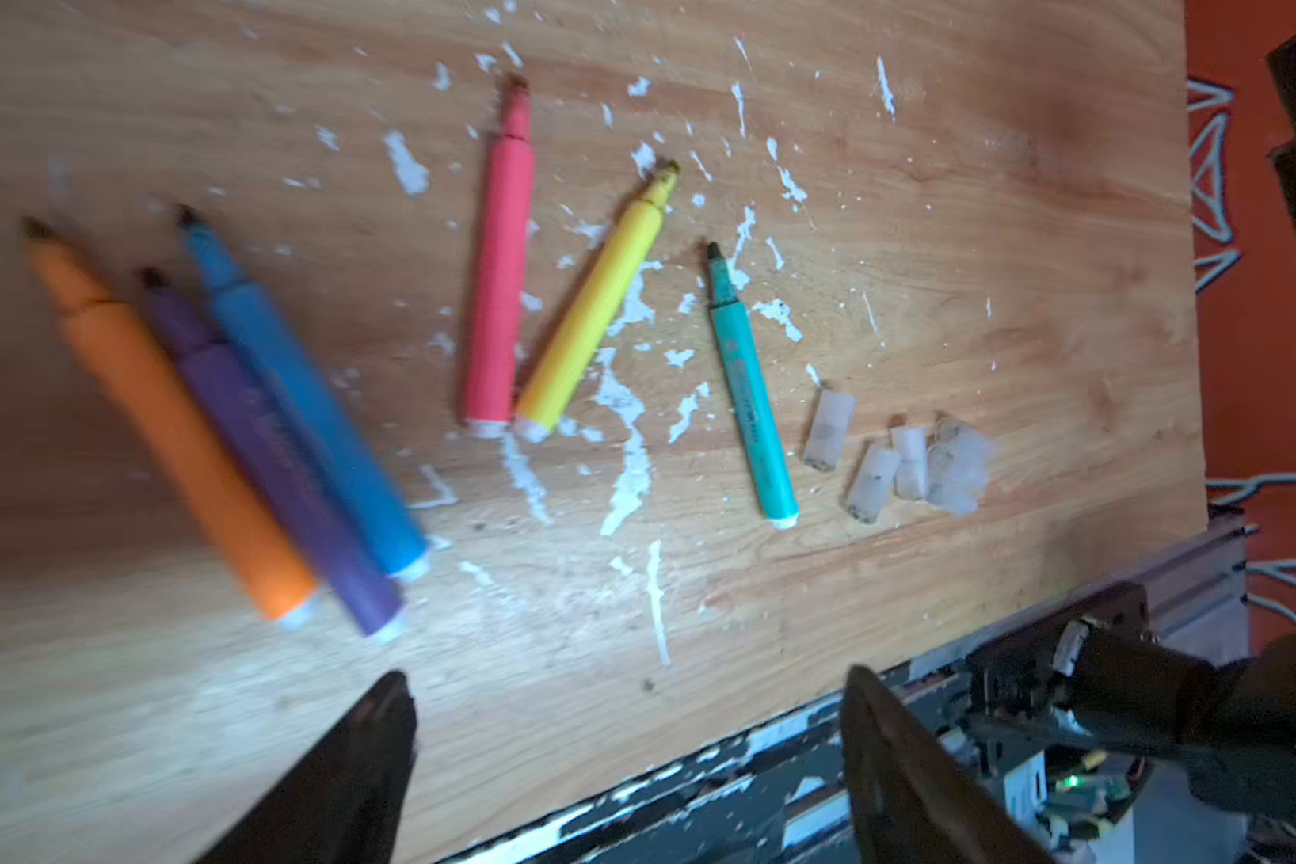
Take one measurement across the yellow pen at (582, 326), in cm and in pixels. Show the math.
True span ≈ 12.1 cm
Edge pixels: (523, 437), (672, 162)
Apparent span = sqrt((672 - 523)^2 + (437 - 162)^2) = 313 px
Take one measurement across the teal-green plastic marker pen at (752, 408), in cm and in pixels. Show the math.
True span ≈ 12.5 cm
Edge pixels: (710, 244), (784, 528)
Apparent span = sqrt((784 - 710)^2 + (528 - 244)^2) = 293 px
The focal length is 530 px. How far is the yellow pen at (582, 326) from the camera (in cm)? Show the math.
Distance = focal length * true span / apparent span = 530 * 12.1 / 313 = 20.5 cm
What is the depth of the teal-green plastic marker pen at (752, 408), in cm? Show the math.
Distance = focal length * true span / apparent span = 530 * 12.5 / 293 = 22.6 cm
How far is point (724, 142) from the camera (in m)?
0.243
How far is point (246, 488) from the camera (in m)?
0.156
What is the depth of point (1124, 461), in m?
0.395
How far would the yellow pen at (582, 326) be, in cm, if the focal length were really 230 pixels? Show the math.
Distance = focal length * true span / apparent span = 230 * 12.1 / 313 = 8.9 cm
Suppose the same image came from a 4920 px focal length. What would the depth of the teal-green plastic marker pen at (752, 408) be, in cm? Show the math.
Distance = focal length * true span / apparent span = 4920 * 12.5 / 293 = 209.9 cm
